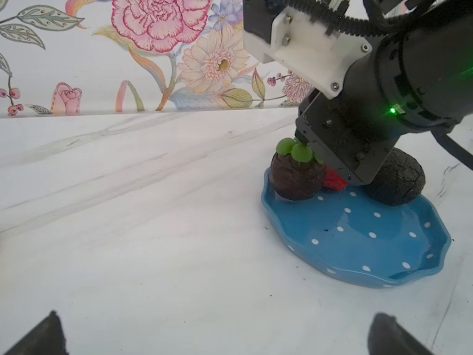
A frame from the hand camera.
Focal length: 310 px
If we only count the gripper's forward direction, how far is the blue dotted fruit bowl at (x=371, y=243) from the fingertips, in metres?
Something like 0.182 metres.

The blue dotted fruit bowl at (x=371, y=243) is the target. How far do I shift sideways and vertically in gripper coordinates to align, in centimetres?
You'd move 15.6 centimetres to the right and 12.8 centimetres down.

